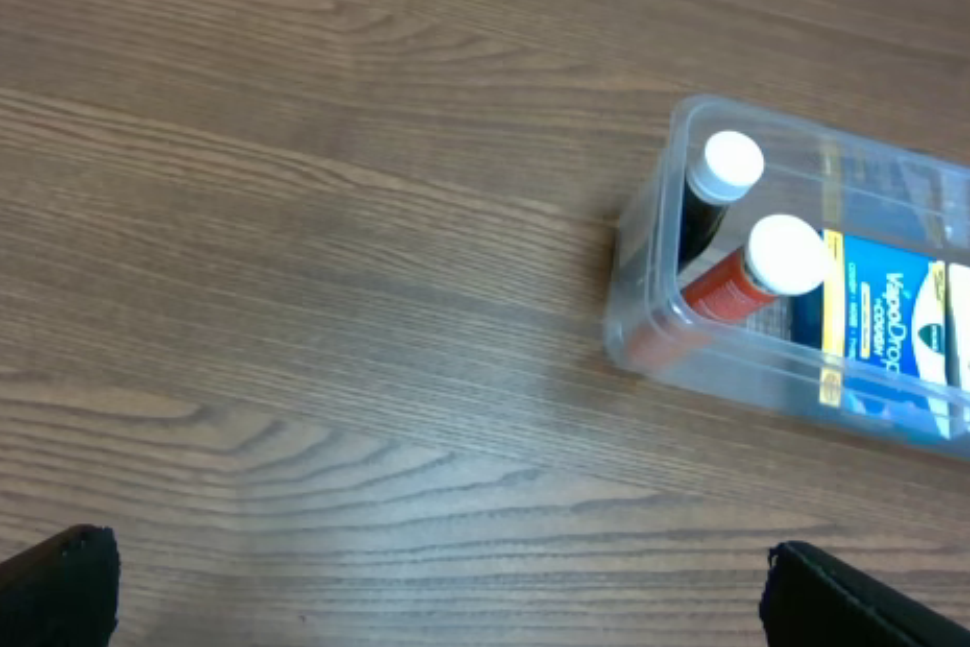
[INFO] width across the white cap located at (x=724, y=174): 0.035m
